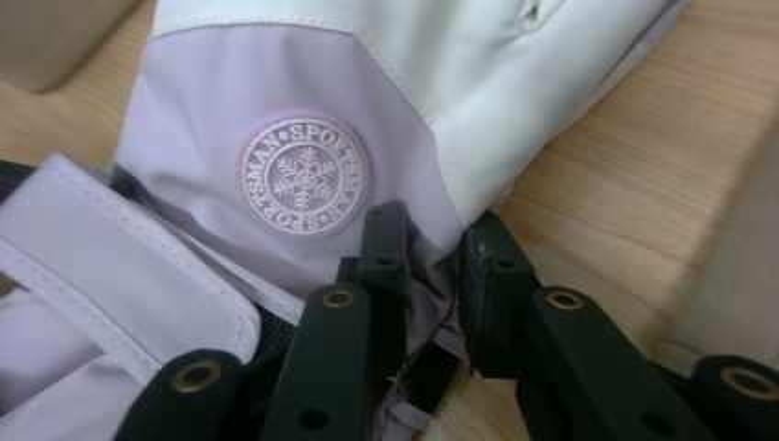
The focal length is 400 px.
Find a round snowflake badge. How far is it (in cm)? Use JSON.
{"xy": [304, 175], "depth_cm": 9.1}
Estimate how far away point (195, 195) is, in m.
0.096
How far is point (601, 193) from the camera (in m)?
0.116
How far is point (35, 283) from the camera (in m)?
0.090
